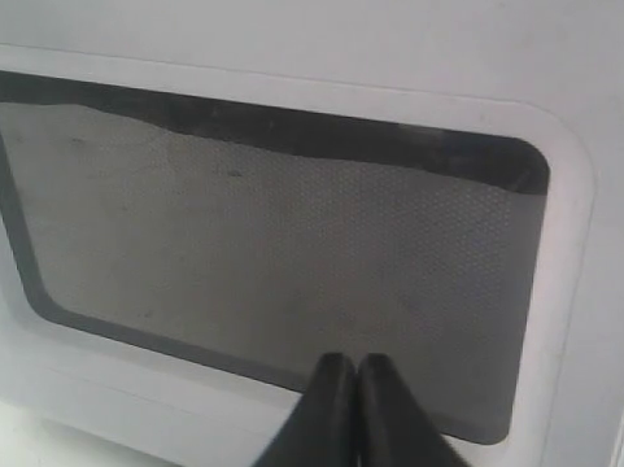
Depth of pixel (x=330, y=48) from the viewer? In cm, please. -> About 17.5 cm
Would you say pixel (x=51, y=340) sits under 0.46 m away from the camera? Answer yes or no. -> Yes
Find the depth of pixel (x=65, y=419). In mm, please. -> About 314 mm
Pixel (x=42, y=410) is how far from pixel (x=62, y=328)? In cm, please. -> About 4.9 cm
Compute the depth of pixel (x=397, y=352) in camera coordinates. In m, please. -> About 0.223 m
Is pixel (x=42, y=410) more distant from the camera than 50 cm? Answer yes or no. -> No
